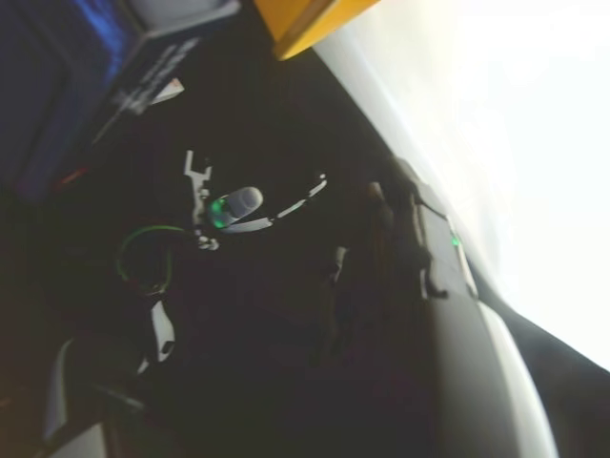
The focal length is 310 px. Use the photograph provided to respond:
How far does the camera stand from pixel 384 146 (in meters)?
0.521

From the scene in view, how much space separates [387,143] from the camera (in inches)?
20.49
